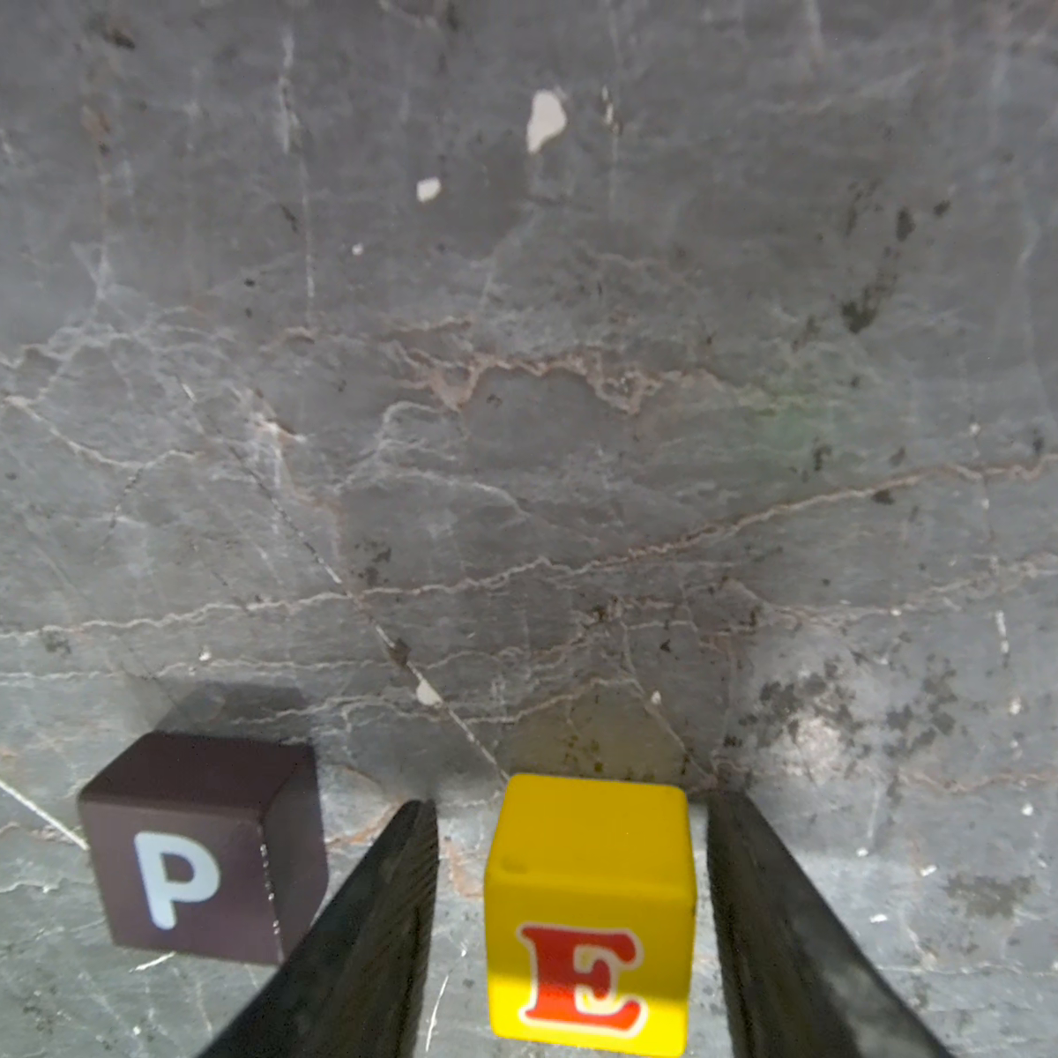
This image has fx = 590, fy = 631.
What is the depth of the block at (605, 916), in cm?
7.9
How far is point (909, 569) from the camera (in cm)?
8.2
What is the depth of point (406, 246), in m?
0.076
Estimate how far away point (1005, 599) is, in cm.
8.2
